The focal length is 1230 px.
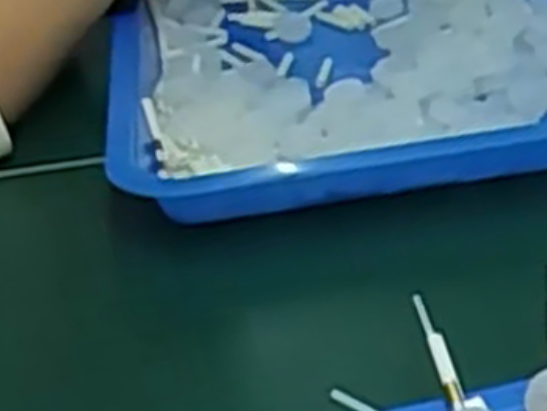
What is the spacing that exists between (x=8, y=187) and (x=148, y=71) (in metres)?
0.10

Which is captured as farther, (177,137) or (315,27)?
(315,27)

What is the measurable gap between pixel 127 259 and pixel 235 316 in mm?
65

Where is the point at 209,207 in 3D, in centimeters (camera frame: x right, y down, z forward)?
(-2.8, 0.1, 55.6)

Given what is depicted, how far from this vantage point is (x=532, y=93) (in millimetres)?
637

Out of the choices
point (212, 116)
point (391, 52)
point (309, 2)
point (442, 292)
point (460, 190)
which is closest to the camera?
point (442, 292)

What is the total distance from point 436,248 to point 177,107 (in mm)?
182

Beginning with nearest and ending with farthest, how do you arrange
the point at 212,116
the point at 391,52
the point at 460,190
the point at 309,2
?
the point at 460,190, the point at 212,116, the point at 391,52, the point at 309,2

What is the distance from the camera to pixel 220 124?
0.62m

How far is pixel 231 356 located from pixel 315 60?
0.24 m

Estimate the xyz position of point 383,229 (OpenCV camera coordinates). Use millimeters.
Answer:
(49, 11, 553)

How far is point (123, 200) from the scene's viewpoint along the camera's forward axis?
568 mm

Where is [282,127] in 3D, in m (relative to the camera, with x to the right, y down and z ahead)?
(0.005, -0.038, 0.612)

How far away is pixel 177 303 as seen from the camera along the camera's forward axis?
21.44 inches

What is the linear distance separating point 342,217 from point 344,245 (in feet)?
0.08

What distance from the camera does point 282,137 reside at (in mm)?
607

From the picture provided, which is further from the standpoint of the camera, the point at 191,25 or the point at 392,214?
the point at 191,25

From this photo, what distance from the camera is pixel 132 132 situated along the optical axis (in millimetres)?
604

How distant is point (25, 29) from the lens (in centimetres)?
68.9

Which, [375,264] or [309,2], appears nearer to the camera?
[375,264]

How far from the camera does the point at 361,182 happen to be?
22.10 inches

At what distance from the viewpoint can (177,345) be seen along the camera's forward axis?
1.826 feet

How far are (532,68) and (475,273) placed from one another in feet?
0.60
